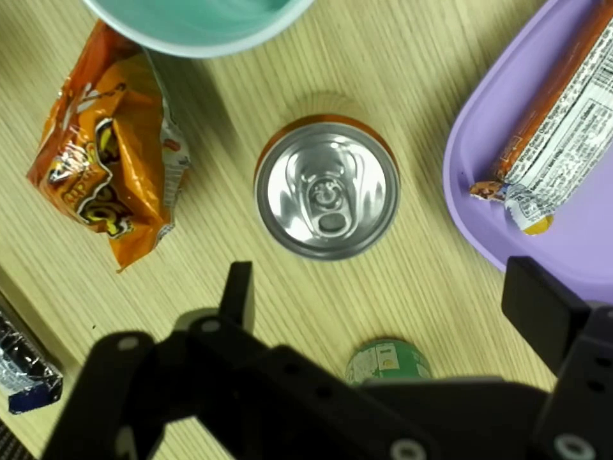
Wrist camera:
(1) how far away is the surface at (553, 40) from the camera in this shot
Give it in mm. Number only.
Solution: 244
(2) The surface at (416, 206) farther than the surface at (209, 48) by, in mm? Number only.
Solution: 140
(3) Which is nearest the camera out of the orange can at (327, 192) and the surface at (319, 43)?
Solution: orange can at (327, 192)
